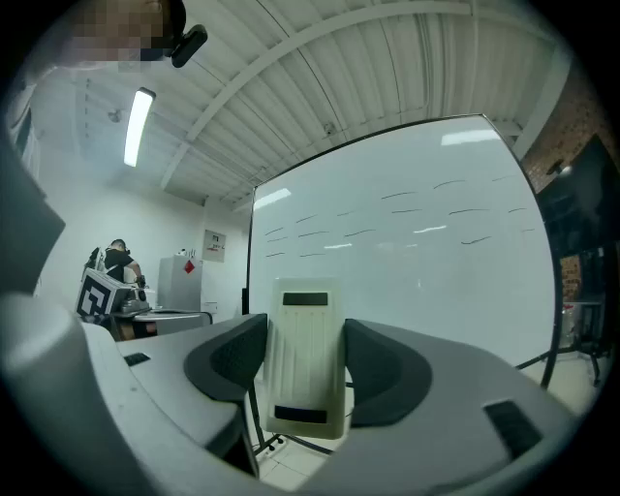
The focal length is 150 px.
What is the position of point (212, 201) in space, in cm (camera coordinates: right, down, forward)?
(-199.7, -91.4, 261.3)

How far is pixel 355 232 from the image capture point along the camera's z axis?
1.485 ft

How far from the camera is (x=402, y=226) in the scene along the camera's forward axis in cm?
38.2

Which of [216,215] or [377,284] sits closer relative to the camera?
[377,284]

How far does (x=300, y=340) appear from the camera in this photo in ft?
0.275

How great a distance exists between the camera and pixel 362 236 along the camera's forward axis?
43.7cm

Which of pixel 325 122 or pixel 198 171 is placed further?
pixel 198 171

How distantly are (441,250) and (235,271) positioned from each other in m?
3.226

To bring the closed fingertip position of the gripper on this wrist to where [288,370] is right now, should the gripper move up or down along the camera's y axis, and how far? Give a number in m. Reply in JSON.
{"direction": "down", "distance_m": 0.023}

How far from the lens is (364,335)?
70mm

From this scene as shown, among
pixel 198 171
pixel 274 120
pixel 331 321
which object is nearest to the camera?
pixel 331 321

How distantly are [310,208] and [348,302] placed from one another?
14.44 inches

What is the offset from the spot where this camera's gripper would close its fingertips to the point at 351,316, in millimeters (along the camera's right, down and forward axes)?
(129, 154, 296)

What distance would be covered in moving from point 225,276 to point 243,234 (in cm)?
101.1

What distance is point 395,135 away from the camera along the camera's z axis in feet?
1.433

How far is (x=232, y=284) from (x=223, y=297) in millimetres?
328

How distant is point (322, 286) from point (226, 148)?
88.43 inches

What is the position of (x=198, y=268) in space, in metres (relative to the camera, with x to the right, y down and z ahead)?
(-1.692, 0.337, 1.887)

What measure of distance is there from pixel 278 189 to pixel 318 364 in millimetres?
725

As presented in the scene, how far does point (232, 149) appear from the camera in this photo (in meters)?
1.589

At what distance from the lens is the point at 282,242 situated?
599 mm

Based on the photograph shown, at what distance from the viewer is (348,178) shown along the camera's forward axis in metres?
0.505

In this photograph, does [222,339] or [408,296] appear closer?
[222,339]

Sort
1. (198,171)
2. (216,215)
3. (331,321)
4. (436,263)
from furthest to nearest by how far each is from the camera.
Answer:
(216,215) → (198,171) → (436,263) → (331,321)

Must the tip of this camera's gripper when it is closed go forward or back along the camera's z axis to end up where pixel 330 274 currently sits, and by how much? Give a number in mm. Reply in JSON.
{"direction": "forward", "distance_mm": 359}

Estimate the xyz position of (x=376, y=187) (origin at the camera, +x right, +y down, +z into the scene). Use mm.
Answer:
(221, -197, 444)

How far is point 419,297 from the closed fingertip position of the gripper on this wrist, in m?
0.375
